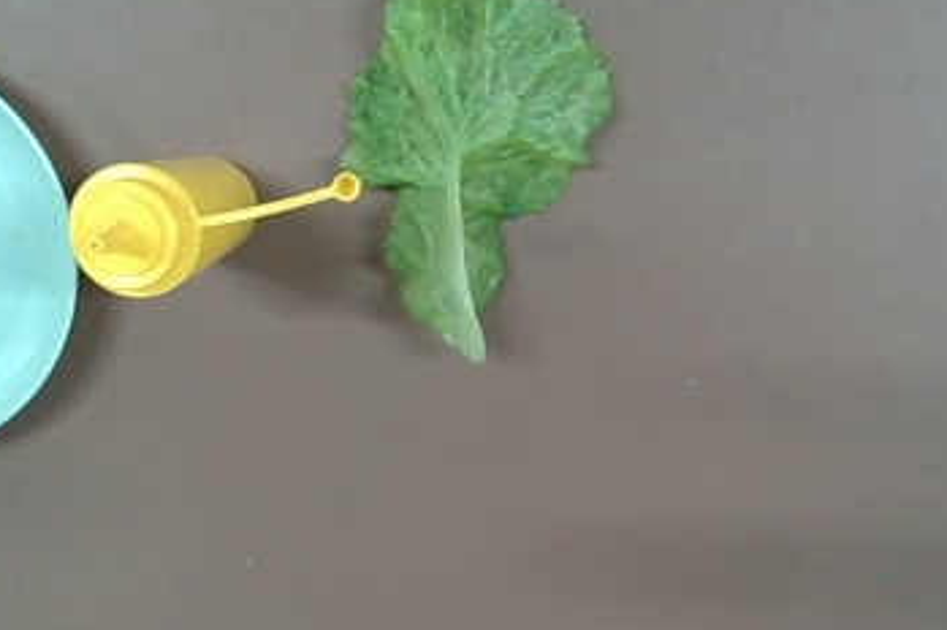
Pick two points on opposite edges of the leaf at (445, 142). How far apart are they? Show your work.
Real size: about 10.6 cm
Opposite edges: (353, 93), (552, 200)
Apparent size = sqrt((552 - 353)^2 + (200 - 93)^2) = 226 px
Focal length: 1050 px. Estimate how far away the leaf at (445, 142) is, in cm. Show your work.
Distance = focal length * real size / apparent size = 1050 * 10.6 / 226 = 49.2 cm
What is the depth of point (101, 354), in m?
0.527
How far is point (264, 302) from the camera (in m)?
0.518
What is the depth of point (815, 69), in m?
0.482
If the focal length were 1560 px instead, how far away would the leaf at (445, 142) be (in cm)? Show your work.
Distance = focal length * real size / apparent size = 1560 * 10.6 / 226 = 73.2 cm
